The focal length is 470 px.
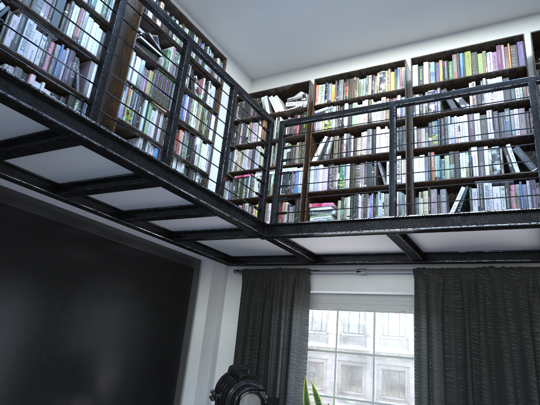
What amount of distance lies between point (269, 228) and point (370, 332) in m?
1.29

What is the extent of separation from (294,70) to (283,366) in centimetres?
295

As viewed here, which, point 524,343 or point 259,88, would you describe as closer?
point 524,343

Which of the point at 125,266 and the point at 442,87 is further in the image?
the point at 442,87

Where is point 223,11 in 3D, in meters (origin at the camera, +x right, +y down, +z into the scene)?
(-0.42, -1.56, 4.24)

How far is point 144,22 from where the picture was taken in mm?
3450

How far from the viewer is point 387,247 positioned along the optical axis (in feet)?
11.7

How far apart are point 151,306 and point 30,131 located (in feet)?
6.48

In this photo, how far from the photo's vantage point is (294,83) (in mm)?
4927

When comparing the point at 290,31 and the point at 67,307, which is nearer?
the point at 67,307

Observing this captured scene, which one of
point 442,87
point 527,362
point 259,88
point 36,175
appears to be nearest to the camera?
point 36,175

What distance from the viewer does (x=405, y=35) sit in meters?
4.30

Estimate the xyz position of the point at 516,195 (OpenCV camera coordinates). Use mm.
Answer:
(1702, 80, 3233)

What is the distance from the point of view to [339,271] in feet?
12.6

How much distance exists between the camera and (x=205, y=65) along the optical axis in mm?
3989

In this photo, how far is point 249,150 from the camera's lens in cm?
455

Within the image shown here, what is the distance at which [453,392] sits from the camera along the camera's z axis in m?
3.12

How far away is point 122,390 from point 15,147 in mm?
2013

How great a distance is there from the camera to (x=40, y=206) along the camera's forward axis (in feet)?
9.67

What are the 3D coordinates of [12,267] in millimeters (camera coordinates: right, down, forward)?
(-1520, 495, 2758)

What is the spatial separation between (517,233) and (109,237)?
109 inches

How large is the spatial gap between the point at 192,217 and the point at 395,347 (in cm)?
192

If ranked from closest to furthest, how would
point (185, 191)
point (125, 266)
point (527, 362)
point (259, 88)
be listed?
point (185, 191) < point (527, 362) < point (125, 266) < point (259, 88)
